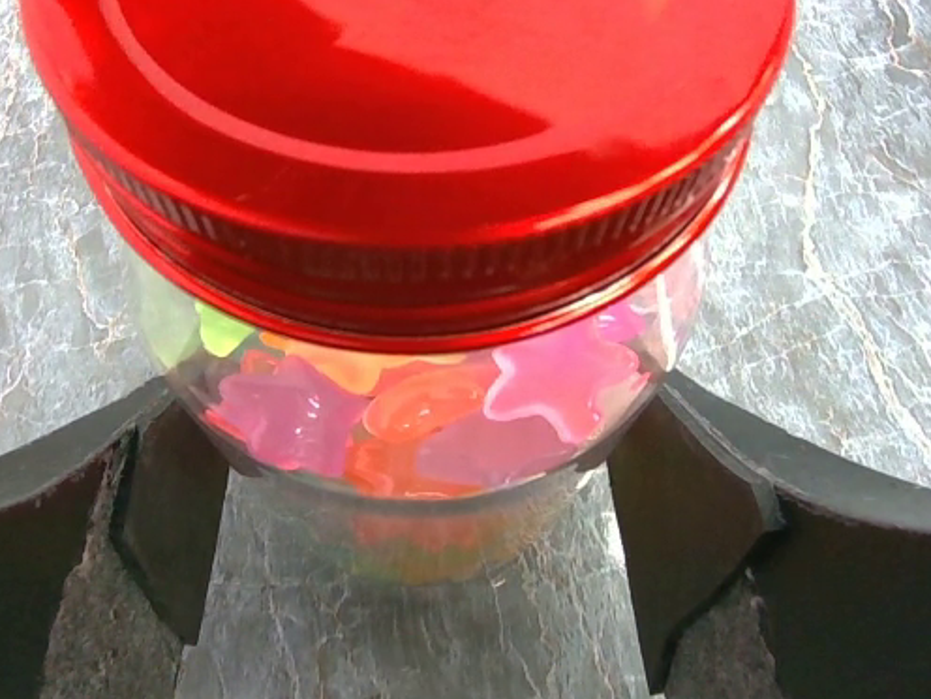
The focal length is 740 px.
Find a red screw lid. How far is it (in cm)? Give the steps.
Position in the image: (412, 34)
Endpoints: (42, 80), (774, 80)
Size in pixels = 774 - 42 = 732 px
Physical size: about 5.2 cm
Distance = focal length * physical size / size in pixels = 740 * 5.2 / 732 = 5.3 cm
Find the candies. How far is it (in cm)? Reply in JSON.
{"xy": [440, 410], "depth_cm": 7.0}
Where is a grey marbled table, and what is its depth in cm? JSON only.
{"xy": [871, 185], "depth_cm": 20.3}
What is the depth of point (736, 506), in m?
0.08
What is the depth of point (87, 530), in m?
0.08
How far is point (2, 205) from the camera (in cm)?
21.3
